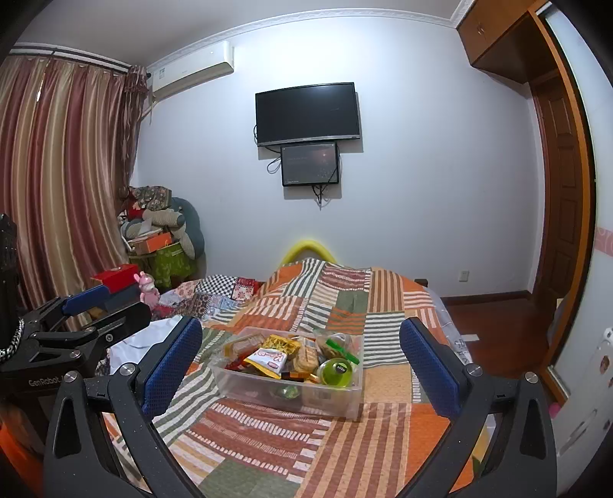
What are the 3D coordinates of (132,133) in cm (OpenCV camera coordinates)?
(-159.3, -114.9, 162.1)

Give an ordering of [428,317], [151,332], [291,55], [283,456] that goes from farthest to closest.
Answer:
[291,55], [151,332], [428,317], [283,456]

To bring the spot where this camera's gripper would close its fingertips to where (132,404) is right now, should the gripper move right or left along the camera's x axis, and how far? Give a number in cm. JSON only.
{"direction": "left", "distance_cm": 5.3}

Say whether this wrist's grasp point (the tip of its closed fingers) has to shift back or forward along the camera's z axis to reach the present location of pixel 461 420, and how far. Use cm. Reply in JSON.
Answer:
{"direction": "back", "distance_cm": 8.4}

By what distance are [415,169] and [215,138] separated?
60.77 inches

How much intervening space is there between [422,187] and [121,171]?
2.546 m

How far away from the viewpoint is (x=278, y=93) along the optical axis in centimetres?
140.9

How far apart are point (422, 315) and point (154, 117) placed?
8.441 ft

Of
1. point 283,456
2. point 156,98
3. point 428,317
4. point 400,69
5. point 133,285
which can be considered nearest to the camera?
point 283,456

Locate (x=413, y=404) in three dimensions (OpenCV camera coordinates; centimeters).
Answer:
(18.6, 24.6, 29.8)

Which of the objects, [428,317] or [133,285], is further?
[133,285]

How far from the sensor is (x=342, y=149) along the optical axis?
1519 mm

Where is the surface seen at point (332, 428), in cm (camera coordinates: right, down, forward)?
(5.1, 26.8, 29.1)

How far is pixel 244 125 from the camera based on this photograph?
5.232ft

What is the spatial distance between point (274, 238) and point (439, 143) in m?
1.449

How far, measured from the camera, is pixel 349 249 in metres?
1.712

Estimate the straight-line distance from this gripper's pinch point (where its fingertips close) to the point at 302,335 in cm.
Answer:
35.4

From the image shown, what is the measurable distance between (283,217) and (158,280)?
41.66 inches

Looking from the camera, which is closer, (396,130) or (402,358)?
(402,358)

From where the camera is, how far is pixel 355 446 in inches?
9.64

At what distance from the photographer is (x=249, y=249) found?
6.098 ft

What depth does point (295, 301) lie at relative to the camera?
74.9cm

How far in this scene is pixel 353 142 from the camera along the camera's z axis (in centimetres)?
148.9

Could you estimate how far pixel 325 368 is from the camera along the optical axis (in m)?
0.320

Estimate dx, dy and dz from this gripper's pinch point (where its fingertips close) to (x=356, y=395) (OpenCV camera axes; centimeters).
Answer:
(8.0, 16.4, 16.0)

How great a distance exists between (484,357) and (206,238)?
2251mm

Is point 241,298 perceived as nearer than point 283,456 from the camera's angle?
No
